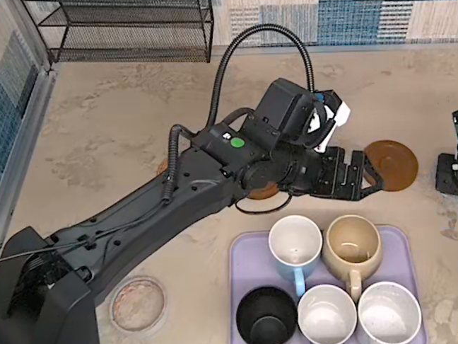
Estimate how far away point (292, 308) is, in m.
0.759
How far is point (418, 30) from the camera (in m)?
1.241
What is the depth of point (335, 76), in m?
1.178
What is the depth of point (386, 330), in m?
0.834
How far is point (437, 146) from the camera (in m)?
1.056
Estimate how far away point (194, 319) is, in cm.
85.4
